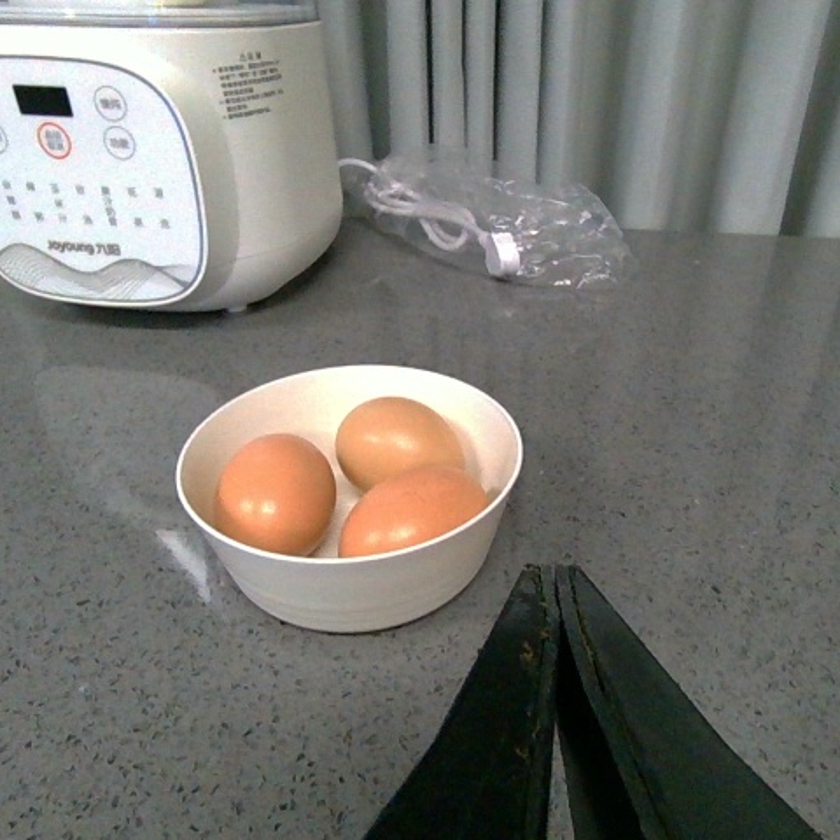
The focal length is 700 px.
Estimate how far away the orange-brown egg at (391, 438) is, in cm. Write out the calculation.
Physical size ≈ 4.6 cm
Endpoints: (336, 451), (450, 426)
Size in the image = √((450 − 336)² + (451 − 426)²) = 117 px
Distance = focal length × physical size / size in the image = 700 × 4.6 / 117 = 27.5 cm
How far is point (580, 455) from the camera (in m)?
0.331
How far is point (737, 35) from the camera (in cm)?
57.8
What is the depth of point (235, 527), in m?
0.235
